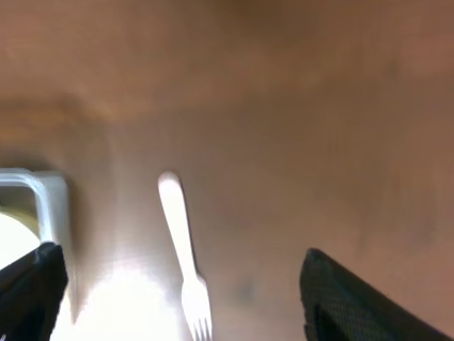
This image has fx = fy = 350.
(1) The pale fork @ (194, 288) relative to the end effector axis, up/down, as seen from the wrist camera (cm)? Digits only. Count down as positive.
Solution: 20.5
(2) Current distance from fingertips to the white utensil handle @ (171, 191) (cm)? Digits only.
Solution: 25.4
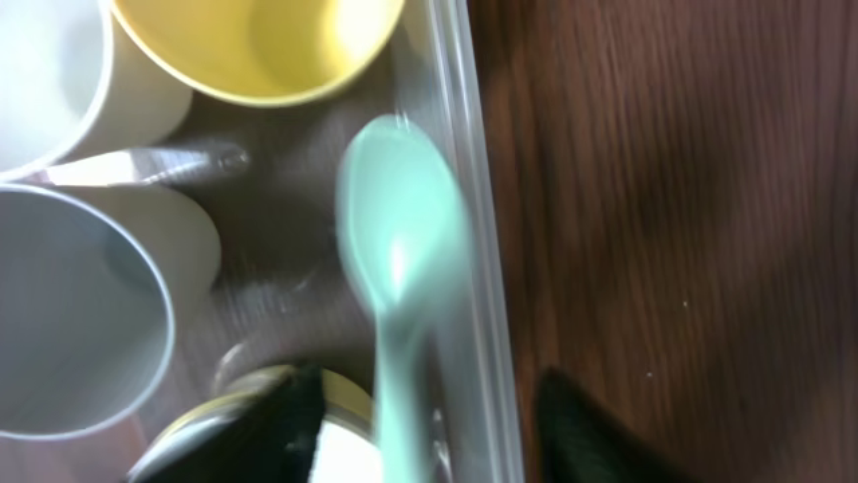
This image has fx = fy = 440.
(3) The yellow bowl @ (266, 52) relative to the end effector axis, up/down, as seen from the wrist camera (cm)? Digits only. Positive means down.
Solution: -6.7
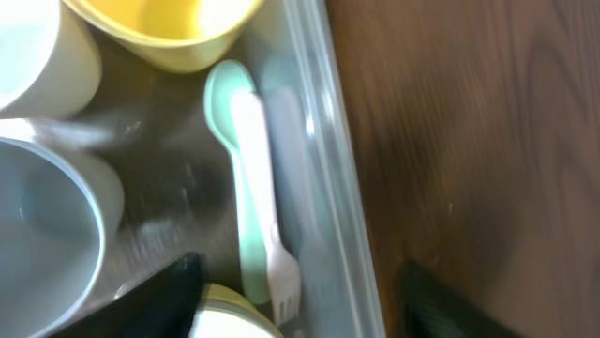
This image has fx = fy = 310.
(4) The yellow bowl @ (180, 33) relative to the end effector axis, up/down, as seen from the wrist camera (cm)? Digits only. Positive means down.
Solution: -6.9
